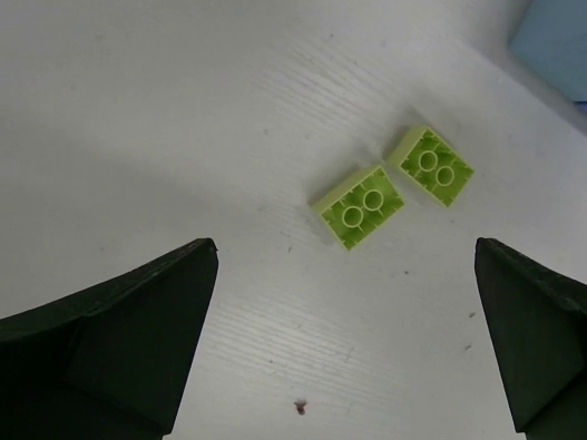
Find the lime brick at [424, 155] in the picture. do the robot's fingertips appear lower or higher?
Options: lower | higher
lower
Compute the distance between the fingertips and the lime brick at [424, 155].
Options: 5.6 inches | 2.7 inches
5.6 inches
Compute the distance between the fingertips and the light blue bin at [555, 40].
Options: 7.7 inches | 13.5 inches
7.7 inches
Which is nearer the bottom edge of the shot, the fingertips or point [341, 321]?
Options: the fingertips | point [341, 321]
point [341, 321]
